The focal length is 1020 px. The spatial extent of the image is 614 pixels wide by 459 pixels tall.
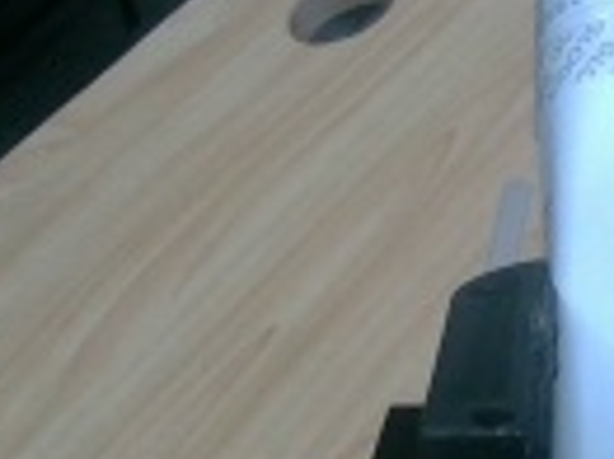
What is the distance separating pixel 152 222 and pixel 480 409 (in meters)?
0.34

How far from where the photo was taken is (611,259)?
96 millimetres

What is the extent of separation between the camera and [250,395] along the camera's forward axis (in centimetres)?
32.9

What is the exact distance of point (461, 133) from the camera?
0.37 meters

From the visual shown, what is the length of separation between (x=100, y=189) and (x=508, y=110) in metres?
0.17

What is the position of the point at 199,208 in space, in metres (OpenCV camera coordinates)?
(-0.038, -0.007, 0.402)

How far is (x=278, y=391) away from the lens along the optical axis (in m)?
0.33

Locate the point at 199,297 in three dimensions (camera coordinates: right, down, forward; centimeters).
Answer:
(-3.5, 2.4, 36.9)

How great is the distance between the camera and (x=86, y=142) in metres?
0.46

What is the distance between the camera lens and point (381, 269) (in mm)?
343

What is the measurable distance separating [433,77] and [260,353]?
0.431 feet

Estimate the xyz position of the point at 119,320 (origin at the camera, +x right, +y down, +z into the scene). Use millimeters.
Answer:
(-63, 33, 378)

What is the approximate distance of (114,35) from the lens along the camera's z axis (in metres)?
1.72

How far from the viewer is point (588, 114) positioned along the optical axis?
0.11 m

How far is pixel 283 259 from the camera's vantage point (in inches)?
14.33
